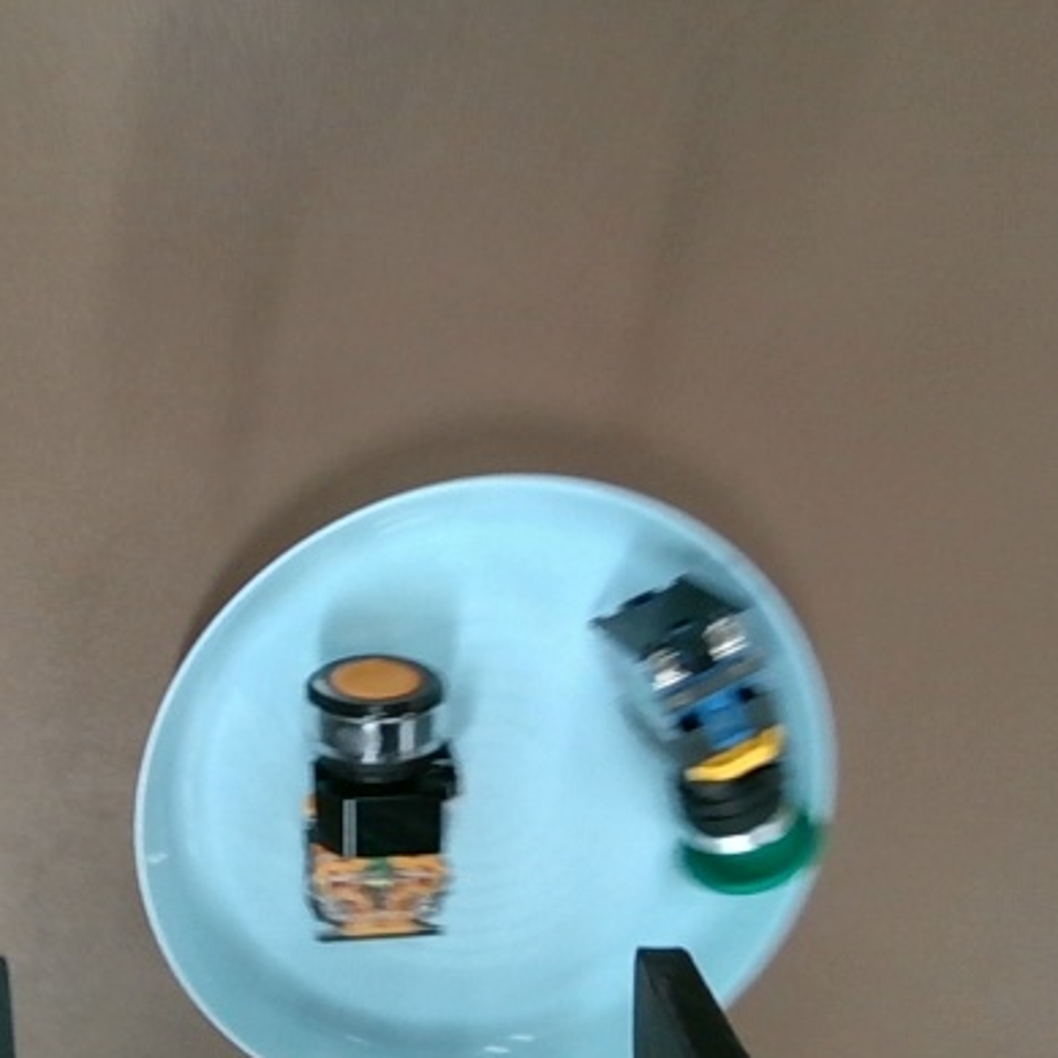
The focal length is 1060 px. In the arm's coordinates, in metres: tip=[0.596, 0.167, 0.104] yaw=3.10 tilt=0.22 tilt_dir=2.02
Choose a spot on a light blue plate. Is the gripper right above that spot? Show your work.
Light blue plate: at (480, 577)
Where the gripper would land: (308, 722)
Offset right in the image ≈ 0.046 m
Offset up in the image ≈ 0.028 m
Image right, in the arm's axes = (cos(yaw), sin(yaw)) = (cos(3.10), sin(3.10)) = (-0.999, 0.042)
Image up, in the arm's axes = (-sin(yaw), cos(yaw)) = (-0.042, -0.999)
Move = offset right × image right + offset up × image up = 0.046 × (-0.999, 0.042) + 0.028 × (-0.042, -0.999) = (-0.047, -0.026) m
Goal = tip + move = (0.596, 0.167) + (-0.047, -0.026) = (0.549, 0.141) m
Distance to move = √((-0.047)² + (-0.026)²) = 0.054 m
Lined up (within 0.02 m)? 0.054 ≥ 0.02, so no
